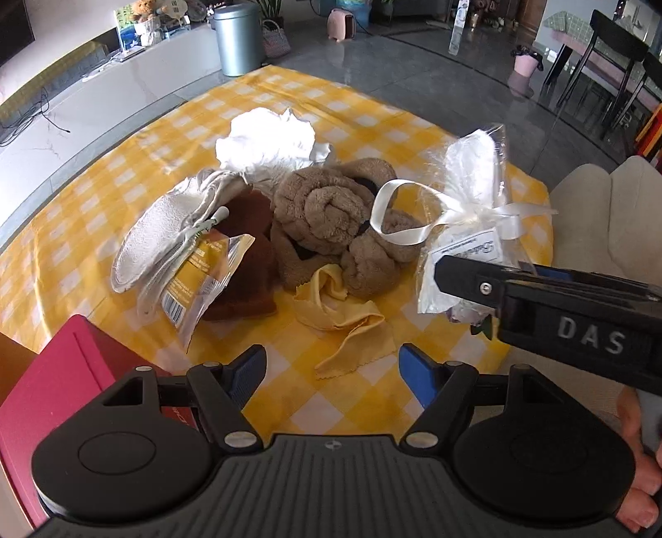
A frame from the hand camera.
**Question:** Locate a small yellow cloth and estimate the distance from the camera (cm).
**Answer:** (347, 326), 24 cm

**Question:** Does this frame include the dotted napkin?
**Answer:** no

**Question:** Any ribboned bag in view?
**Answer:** yes

